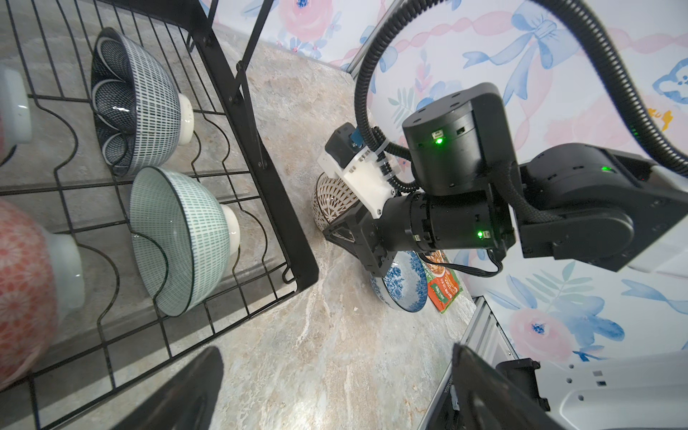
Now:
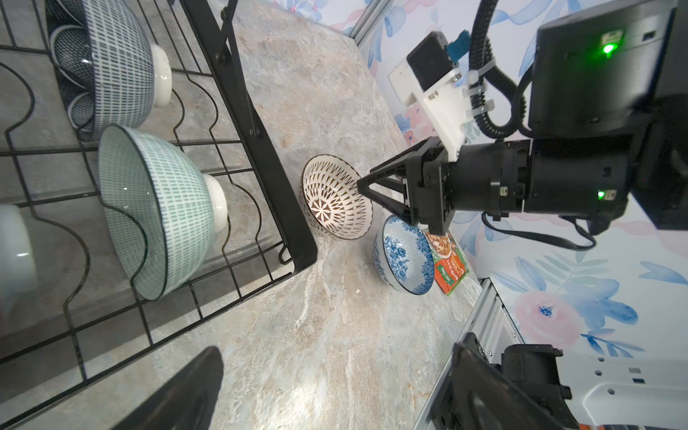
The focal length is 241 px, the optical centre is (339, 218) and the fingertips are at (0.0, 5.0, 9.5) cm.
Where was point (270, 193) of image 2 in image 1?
[275, 218]
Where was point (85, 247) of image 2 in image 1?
[116, 269]
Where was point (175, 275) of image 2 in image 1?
[197, 293]
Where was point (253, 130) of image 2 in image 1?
[261, 163]
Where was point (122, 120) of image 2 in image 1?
[153, 159]
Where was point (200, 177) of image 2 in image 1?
[220, 209]
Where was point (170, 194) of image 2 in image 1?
[198, 224]
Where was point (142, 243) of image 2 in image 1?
[163, 265]
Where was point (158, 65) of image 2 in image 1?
[183, 112]
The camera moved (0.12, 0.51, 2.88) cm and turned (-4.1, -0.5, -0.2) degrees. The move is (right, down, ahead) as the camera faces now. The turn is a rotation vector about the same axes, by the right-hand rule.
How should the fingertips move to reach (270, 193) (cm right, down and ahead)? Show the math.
Same point in image 1: (275, 218)
Lens distortion: small
Corrected for the turn = (275, 218) rotated by (4.1, 0.5, 0.2) degrees = (277, 201)
Disparity in y = 201 - 193 = 8 px, too small to triangulate
Estimated depth ≈ 28.2 cm
Right of the camera = (x - centre x) * depth / focal length = (270 - 339) * 28.2 / 241 = -8.1 cm
Down from the camera = (y - centre y) * depth / focal length = (193 - 218) * 28.2 / 241 = -2.9 cm
From the fingertips = (right, down, depth) - fingertips = (-8.1, -2.9, 28.2) - (0.0, 5.0, 9.5) = (-8.1, -7.9, 18.7) cm
Between the fingers? no
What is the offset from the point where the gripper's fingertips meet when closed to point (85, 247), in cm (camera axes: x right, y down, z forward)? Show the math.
Same point in image 1: (116, 269)
Lens distortion: small
Corrected for the turn = (116, 269) rotated by (4.1, 0.5, 0.2) degrees = (122, 250)
Disparity in x = 122 - 85 = 37 px
Pixels from centre = 122 - 339 = -217 px
Depth = (focal length * move right - pixels from centre * move ahead) / disparity = (241 * 0.12 - (-217) * 2.88) / 37 = (28.92 - (-624.96)) / 37 = 653.88 / 37 = 17.7 cm
Right of the camera = (x - centre x) * depth / focal length = (85 - 339) * 17.7 / 241 = -18.7 cm
Down from the camera = (y - centre y) * depth / focal length = (247 - 218) * 17.7 / 241 = 2.1 cm
From the fingertips = (right, down, depth) - fingertips = (-18.7, 2.1, 17.7) - (0.0, 5.0, 9.5) = (-18.7, -2.9, 8.2) cm
Between the fingers? no
